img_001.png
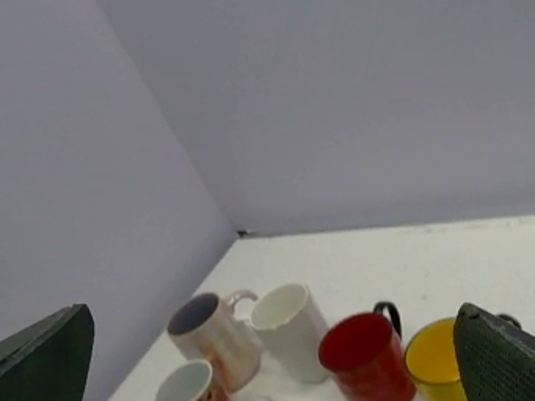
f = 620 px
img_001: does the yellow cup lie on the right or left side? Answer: Right
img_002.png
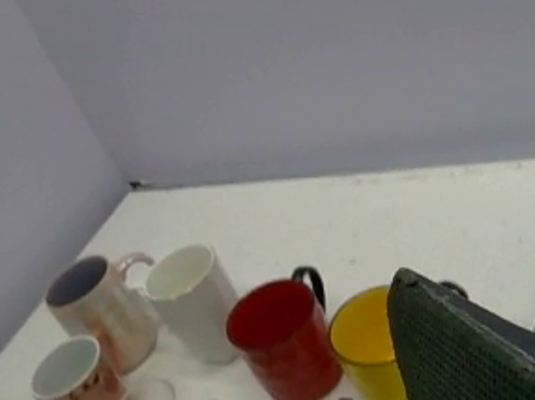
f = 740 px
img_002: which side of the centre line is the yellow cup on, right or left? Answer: Right
